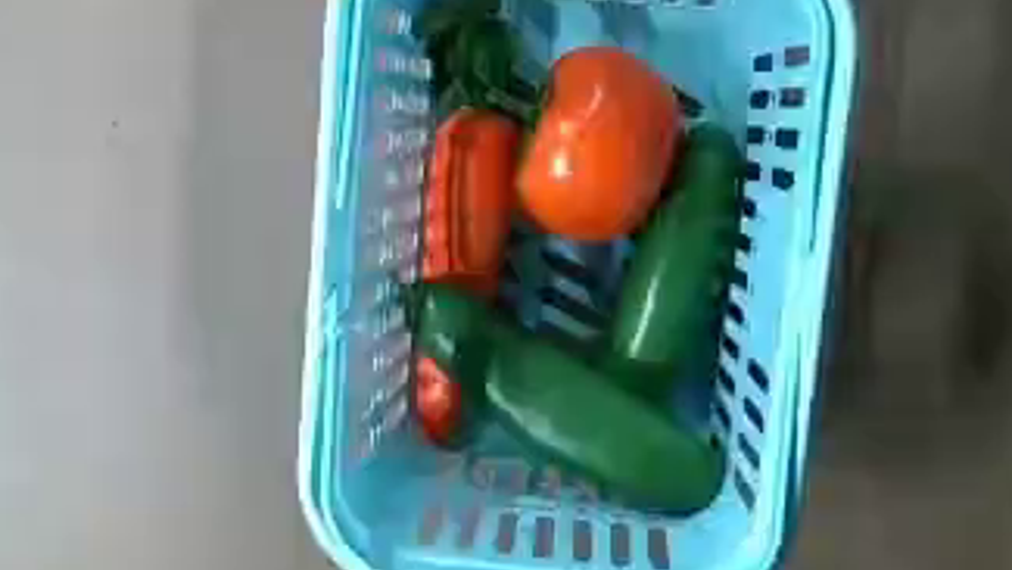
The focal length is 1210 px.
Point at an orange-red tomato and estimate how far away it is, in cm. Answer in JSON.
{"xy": [602, 151], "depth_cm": 52.8}
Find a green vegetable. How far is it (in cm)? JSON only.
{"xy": [671, 294], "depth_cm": 57.0}
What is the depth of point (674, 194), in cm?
57.2
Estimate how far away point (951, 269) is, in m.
0.608
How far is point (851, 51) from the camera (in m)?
0.444
